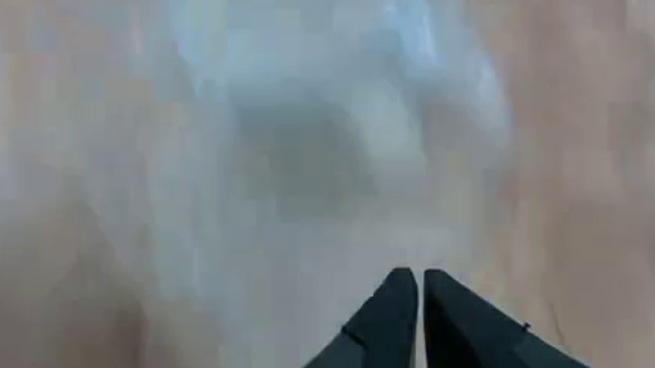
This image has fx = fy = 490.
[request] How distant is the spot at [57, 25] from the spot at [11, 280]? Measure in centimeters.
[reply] ~16.5cm
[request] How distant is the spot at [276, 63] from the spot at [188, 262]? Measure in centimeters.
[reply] ~11.9cm
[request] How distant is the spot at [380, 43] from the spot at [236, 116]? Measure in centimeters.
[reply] ~8.8cm
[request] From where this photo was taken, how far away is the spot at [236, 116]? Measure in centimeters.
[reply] ~27.9cm
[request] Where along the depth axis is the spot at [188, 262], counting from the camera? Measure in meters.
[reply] ~0.257m
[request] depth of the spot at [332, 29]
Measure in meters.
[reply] ~0.282m
